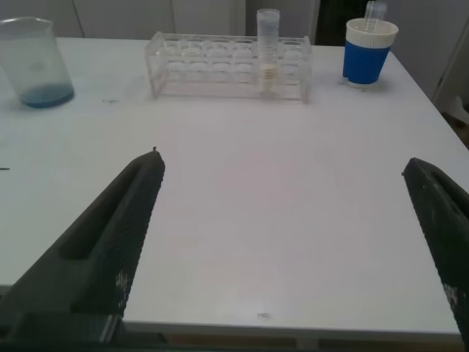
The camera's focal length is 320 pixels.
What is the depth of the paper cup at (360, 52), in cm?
48.4
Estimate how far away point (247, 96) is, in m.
0.486
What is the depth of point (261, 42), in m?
0.448
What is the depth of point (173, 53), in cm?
45.7
